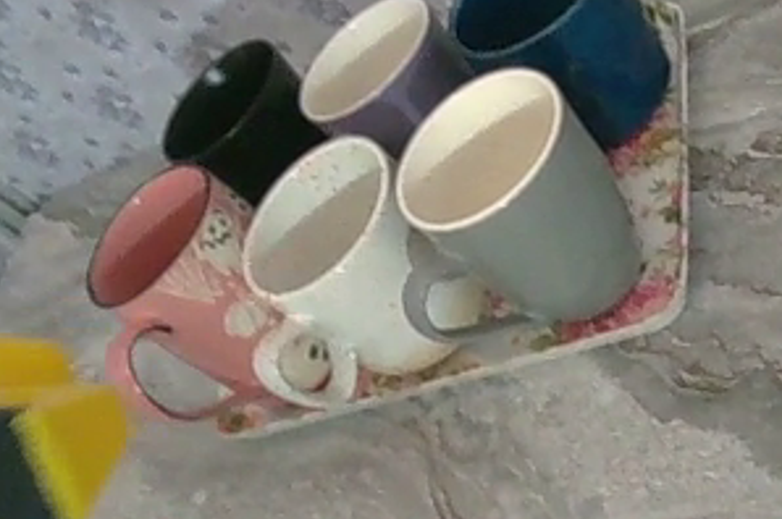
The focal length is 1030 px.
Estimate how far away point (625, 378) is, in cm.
45.9
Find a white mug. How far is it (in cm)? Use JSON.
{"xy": [310, 231], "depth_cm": 52.2}
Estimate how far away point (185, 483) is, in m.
0.599
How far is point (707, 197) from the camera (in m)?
0.485
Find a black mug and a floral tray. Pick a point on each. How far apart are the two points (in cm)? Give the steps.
Black mug: at (242, 127), depth ≈ 54.8 cm
Floral tray: at (649, 163), depth ≈ 51.2 cm
Offset in the image plane ≈ 21.5 cm
Depth offset = 54.8 - 51.2 = 3.6 cm
Straight-line distance = √(offset in the image plane² + depth offset²) = √(21.5² + 3.6²) = 21.8 cm
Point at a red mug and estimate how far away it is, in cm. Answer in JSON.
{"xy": [177, 268], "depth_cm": 48.0}
